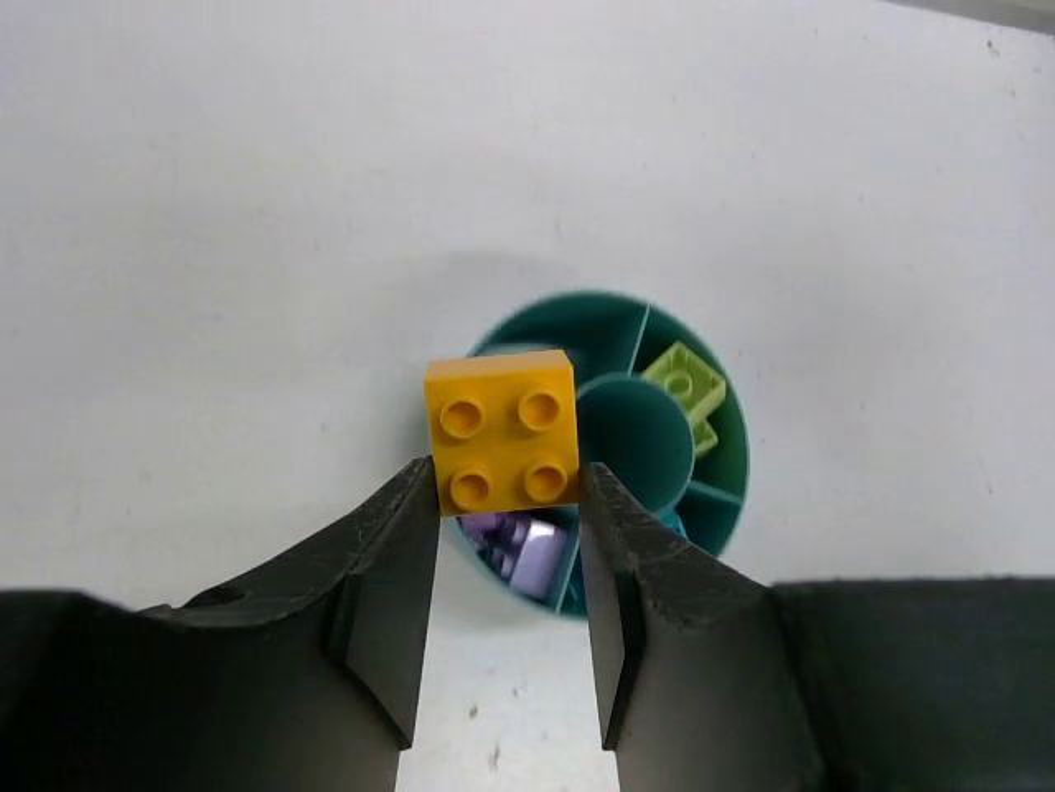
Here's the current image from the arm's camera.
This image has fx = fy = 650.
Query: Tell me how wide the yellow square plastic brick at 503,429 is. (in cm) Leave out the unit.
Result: 3.1
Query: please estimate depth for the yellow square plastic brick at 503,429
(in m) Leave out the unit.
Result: 0.138
